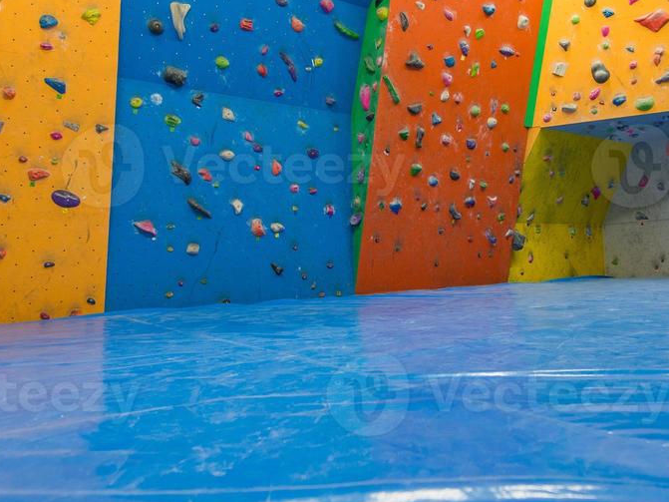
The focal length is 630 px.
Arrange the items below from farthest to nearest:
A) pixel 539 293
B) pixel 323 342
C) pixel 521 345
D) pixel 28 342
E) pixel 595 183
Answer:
pixel 595 183
pixel 539 293
pixel 28 342
pixel 323 342
pixel 521 345

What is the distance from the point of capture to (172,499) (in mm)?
761

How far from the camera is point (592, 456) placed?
76 centimetres

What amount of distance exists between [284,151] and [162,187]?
86 centimetres

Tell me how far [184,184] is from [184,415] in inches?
116

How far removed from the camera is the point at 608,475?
695 millimetres

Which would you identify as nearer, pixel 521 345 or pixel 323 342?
pixel 521 345

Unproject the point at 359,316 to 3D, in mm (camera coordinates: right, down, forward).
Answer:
(131, 287, 2897)

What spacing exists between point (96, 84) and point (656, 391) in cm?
342

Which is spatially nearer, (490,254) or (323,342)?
(323,342)

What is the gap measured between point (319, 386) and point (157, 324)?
1.71 metres

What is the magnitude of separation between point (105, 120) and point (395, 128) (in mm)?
1924

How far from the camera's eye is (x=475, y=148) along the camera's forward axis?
16.8 feet

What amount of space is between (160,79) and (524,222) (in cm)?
347

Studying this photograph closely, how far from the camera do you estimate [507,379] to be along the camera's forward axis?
1.28 m

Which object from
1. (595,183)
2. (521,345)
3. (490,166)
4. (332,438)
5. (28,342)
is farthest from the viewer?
(595,183)

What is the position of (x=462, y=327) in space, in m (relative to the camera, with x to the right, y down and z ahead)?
(0.47, 0.27, 2.26)

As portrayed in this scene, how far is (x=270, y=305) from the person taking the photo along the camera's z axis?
150 inches

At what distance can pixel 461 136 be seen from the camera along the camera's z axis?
501 cm

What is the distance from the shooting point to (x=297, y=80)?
4.36 meters

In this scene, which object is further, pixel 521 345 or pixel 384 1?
pixel 384 1

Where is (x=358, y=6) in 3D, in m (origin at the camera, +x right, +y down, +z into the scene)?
(0.19, -1.77, 4.47)

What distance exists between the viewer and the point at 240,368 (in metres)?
1.66
